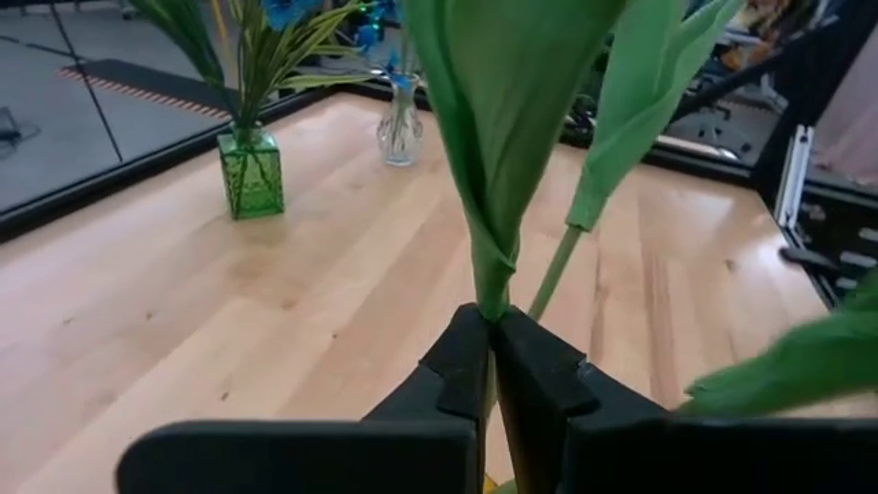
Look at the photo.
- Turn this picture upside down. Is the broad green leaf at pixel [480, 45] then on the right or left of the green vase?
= left
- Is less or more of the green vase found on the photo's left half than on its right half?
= more
